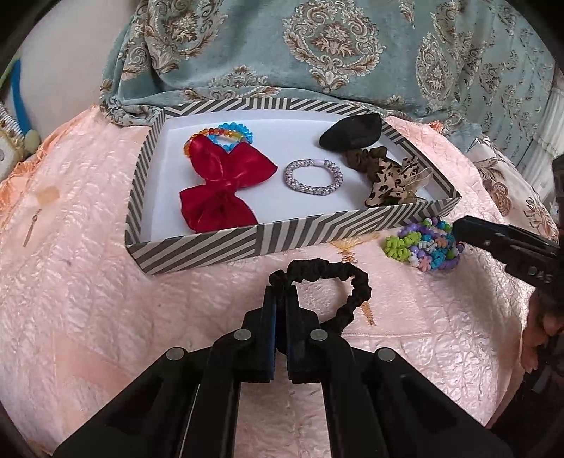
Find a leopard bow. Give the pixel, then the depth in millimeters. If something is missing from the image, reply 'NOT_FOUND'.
(x=391, y=180), 174 mm
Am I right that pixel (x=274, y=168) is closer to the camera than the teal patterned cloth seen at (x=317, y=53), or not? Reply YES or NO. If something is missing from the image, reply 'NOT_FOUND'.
YES
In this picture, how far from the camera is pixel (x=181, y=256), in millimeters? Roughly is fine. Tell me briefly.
The estimated depth of pixel (x=181, y=256) from the camera is 119 mm.
